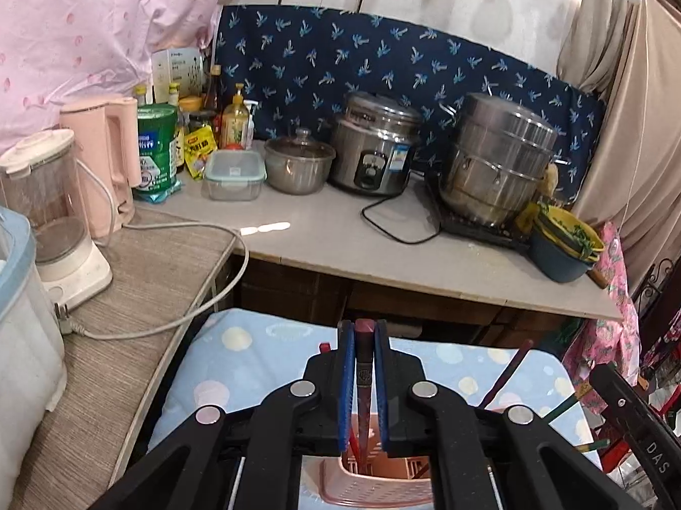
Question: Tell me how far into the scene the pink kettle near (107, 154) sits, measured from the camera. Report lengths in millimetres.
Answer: about 363 millimetres

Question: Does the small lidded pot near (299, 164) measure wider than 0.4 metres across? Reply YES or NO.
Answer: NO

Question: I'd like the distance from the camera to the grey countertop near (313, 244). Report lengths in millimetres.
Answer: about 613 millimetres

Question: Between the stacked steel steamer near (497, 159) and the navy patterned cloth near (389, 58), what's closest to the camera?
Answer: the stacked steel steamer

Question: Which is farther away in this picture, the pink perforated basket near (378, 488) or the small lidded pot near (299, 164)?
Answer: the small lidded pot

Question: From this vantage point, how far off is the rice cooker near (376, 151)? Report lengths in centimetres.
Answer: about 75.8 centimetres

